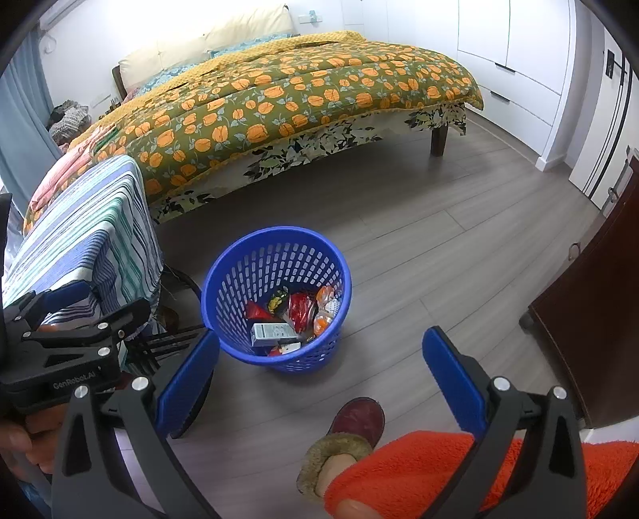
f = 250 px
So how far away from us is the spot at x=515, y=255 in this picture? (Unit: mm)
Somewhere near 648 mm.

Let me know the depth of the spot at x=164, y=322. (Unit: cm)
Close to 58.7 cm.

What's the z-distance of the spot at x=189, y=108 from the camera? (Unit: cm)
I'd say 48.1 cm.

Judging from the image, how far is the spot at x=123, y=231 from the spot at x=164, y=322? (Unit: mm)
Somewhere around 413 mm.

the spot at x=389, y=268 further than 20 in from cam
Yes.

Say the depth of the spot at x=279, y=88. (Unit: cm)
The depth is 51.1 cm.

